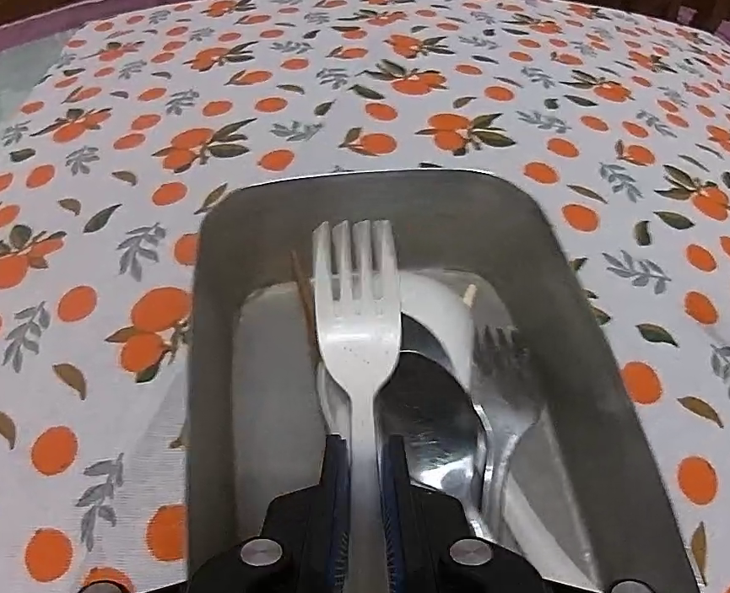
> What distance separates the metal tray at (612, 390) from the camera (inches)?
5.5 inches
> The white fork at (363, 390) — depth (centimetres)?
13.8 centimetres
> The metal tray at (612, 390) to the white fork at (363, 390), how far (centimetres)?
7.4 centimetres
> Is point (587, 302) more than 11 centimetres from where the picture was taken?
yep
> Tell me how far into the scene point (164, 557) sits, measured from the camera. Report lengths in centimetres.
14.8 centimetres
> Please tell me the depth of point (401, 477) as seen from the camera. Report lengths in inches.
3.9 inches
